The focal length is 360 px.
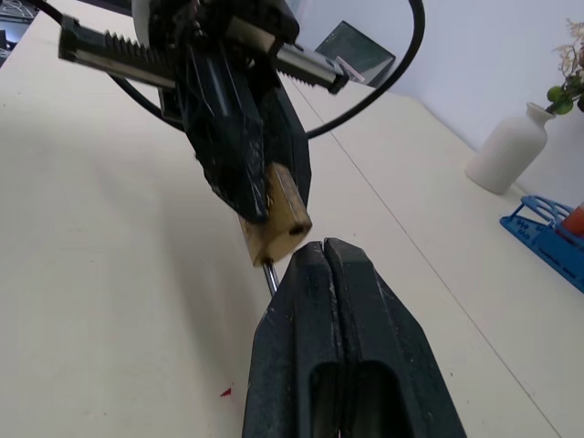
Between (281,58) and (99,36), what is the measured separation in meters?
0.07

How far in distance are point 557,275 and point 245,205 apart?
53.6 cm

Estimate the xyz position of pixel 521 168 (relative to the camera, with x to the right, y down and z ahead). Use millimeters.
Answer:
(382, -81, 584)

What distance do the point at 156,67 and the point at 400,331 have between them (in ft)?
0.42

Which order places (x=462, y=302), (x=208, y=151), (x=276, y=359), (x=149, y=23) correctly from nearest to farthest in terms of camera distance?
(x=276, y=359) → (x=208, y=151) → (x=149, y=23) → (x=462, y=302)

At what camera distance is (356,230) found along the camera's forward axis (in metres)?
0.36

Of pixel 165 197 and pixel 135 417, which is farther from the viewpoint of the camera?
pixel 165 197

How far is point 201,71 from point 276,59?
3.6 centimetres

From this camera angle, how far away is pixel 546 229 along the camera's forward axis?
0.49m

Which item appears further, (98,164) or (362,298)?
(98,164)

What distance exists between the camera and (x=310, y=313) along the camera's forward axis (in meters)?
0.07

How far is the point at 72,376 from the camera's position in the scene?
167mm

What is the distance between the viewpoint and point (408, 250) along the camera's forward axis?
0.37 m

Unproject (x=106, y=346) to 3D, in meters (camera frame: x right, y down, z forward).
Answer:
(-0.096, 0.068, 0.183)

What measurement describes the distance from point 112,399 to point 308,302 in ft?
0.49

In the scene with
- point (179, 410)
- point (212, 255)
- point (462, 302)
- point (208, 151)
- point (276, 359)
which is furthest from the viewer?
point (462, 302)

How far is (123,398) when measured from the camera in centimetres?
16.9

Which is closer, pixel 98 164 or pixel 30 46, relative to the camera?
pixel 98 164

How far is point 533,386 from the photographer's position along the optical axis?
0.29 m

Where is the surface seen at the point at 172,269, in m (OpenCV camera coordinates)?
(-0.078, 0.035, 0.236)

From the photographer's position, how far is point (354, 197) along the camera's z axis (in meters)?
0.41

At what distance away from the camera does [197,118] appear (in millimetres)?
111

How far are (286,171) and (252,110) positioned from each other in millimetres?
21
